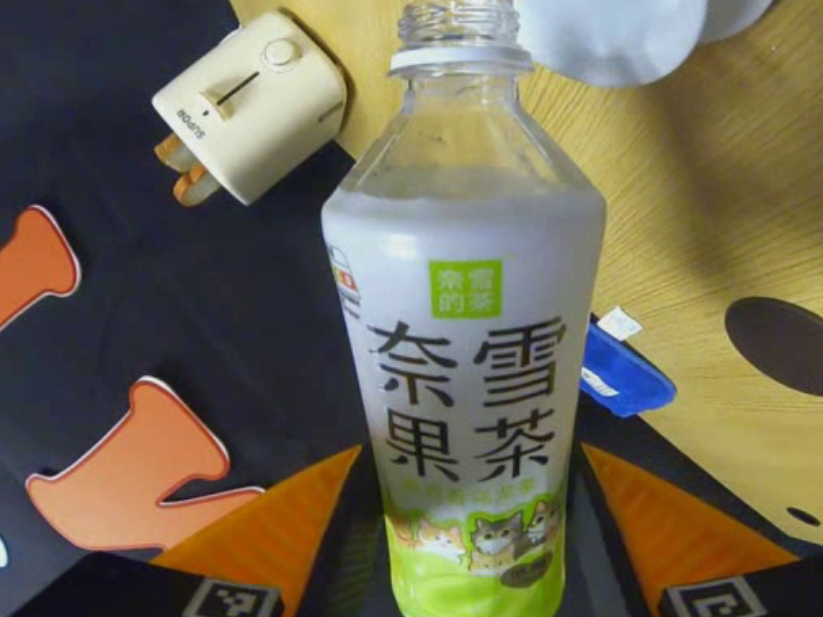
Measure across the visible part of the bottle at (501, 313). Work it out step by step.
Actual span: about 4.8 cm
Edge pixels: (351, 343), (590, 296)
Apparent span = sqrt((590 - 351)^2 + (343 - 296)^2) = 244 px
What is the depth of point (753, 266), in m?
0.28
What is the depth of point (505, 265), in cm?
8.7
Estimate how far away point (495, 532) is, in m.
0.11
